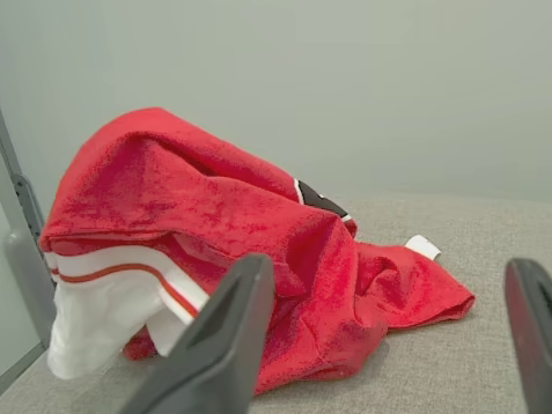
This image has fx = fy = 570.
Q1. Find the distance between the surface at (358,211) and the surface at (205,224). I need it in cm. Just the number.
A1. 24.1

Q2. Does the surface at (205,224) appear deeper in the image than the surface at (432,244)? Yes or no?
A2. no

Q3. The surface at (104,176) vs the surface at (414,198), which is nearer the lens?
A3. surface at (104,176)

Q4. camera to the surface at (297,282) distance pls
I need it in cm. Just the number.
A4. 29.1

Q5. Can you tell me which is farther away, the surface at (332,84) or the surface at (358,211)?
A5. surface at (332,84)

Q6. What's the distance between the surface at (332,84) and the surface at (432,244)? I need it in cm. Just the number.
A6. 42.9

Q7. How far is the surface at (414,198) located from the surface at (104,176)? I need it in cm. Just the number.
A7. 29.4

